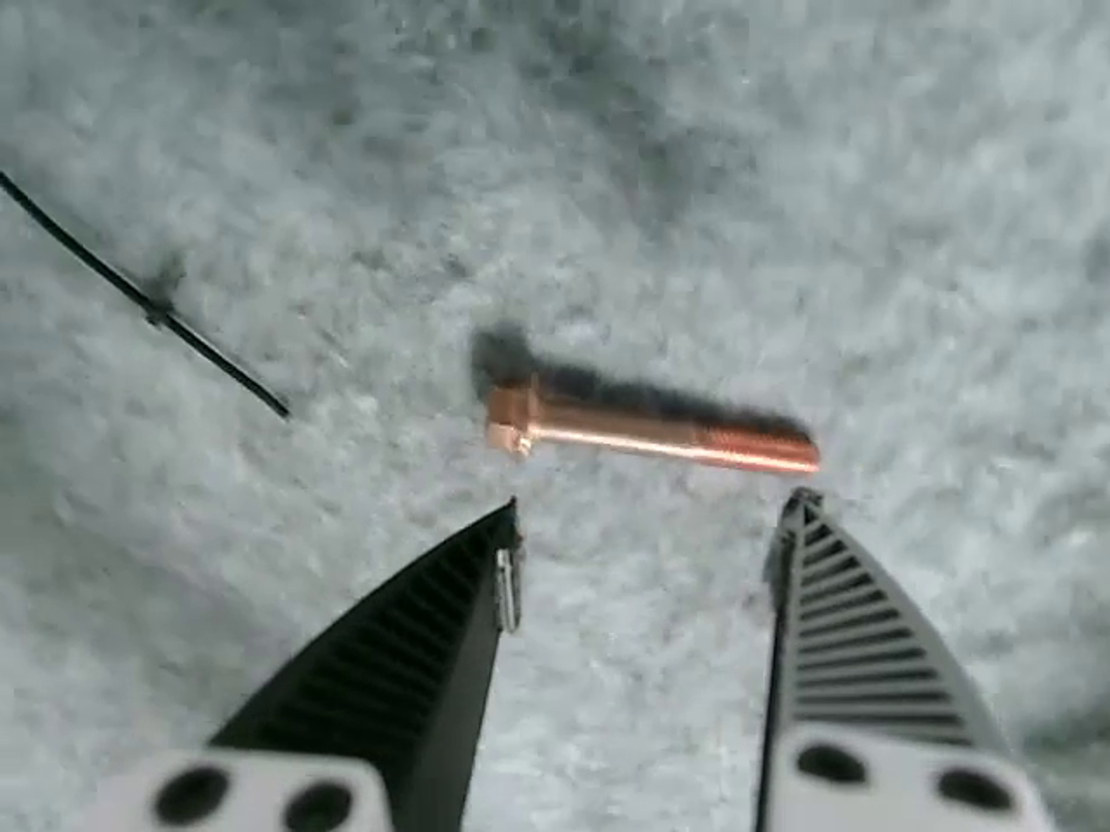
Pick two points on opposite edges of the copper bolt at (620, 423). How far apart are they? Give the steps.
Actual size: about 6.6 cm
Edges: (488, 415), (789, 435)
Apparent size = sqrt((789 - 488)^2 + (435 - 415)^2) = 302 px
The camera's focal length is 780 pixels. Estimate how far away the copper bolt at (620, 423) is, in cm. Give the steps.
Depth = focal length * actual size / apparent size = 780 * 6.6 / 302 = 17.0 cm
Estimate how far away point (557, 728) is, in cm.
20.9
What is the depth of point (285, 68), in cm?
14.3
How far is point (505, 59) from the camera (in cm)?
14.1
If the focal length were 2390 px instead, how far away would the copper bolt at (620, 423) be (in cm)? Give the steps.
Depth = focal length * actual size / apparent size = 2390 * 6.6 / 302 = 52.2 cm
